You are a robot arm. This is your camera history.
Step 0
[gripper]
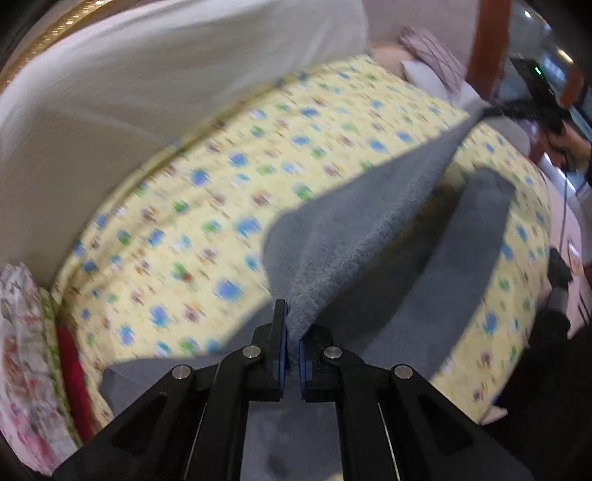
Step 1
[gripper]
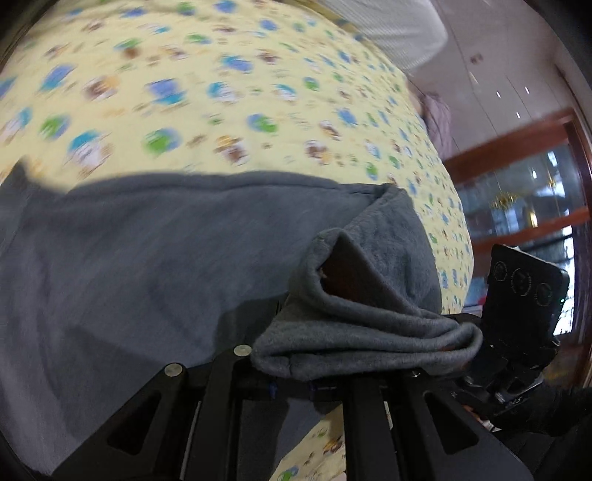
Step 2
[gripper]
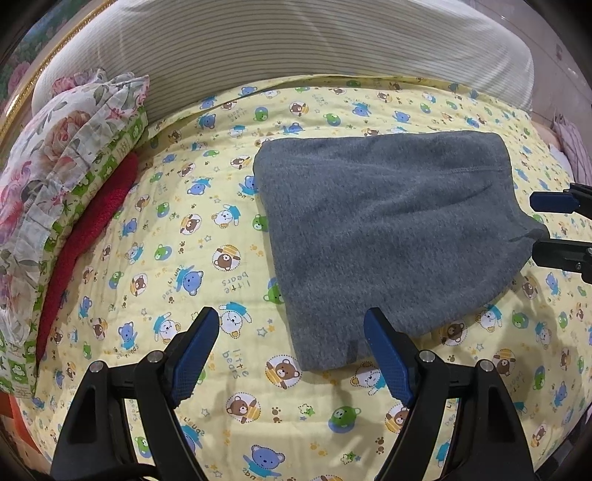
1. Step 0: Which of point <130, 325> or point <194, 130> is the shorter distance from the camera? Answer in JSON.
{"answer": "point <130, 325>"}
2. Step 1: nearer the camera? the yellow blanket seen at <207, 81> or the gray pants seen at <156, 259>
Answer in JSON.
{"answer": "gray pants"}
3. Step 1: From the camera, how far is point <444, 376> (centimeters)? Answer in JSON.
{"answer_cm": 8.5}
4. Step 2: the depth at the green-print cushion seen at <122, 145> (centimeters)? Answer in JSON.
{"answer_cm": 30.0}
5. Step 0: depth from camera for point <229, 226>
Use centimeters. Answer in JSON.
{"answer_cm": 35.9}
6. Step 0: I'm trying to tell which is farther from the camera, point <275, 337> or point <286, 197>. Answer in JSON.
{"answer": "point <286, 197>"}
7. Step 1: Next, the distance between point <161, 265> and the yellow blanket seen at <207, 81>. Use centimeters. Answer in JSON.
{"answer_cm": 18.2}
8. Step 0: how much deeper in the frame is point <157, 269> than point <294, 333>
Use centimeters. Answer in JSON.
{"answer_cm": 24.3}
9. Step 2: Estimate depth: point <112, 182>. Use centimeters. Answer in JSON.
{"answer_cm": 31.2}
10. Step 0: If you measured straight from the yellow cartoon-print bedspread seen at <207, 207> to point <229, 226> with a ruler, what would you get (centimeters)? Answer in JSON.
{"answer_cm": 6.0}
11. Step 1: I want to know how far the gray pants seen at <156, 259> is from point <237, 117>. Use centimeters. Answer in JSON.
{"answer_cm": 14.5}
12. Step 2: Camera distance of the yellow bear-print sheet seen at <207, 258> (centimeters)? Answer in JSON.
{"answer_cm": 24.4}
